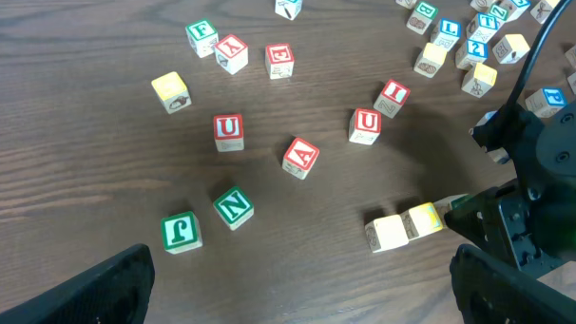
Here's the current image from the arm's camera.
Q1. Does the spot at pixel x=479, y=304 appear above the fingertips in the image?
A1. no

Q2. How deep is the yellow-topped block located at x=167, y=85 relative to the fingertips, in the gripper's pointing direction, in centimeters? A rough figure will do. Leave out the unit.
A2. 27

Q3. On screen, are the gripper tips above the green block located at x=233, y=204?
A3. no

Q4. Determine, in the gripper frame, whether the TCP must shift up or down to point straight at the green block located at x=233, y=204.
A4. down

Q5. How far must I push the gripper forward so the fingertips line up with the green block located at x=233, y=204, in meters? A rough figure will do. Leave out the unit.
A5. 0.18

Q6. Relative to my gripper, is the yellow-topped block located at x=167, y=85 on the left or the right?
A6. left

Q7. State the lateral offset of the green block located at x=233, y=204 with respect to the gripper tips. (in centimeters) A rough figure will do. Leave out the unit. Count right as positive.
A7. -6

